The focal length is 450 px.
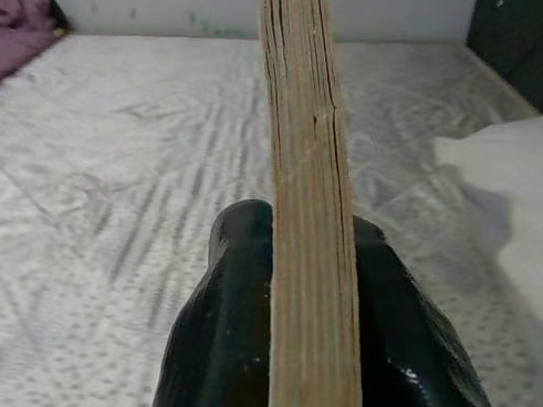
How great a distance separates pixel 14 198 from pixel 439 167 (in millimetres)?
704

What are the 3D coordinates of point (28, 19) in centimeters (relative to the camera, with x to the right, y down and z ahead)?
(-72.6, -55.0, 132.0)

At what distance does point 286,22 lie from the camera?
0.08 meters

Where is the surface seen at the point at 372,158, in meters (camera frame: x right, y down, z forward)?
(0.189, -0.085, 0.851)

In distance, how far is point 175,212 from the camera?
70.2 centimetres

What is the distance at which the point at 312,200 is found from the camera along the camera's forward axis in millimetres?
67

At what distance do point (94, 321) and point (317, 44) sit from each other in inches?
21.06

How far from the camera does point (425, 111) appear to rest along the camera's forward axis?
40.09 inches

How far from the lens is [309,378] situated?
2.56 inches

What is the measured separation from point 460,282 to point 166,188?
1.557ft

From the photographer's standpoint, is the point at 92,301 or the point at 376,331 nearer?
the point at 376,331

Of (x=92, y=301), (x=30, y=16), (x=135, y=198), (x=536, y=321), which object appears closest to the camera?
(x=536, y=321)

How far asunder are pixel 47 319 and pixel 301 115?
0.56m

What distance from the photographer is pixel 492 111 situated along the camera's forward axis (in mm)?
1022

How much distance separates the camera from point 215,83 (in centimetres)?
112.2

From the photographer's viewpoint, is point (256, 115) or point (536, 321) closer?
point (536, 321)

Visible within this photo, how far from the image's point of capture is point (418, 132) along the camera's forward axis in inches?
37.04

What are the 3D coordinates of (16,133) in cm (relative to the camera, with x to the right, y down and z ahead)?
(-52.1, -14.3, 90.4)

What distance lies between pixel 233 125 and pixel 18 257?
0.49 meters

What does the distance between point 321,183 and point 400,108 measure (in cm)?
102.4

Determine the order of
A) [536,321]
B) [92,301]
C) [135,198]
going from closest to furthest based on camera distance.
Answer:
1. [536,321]
2. [92,301]
3. [135,198]

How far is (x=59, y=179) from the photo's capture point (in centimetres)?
77.1

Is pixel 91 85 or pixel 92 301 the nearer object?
pixel 92 301
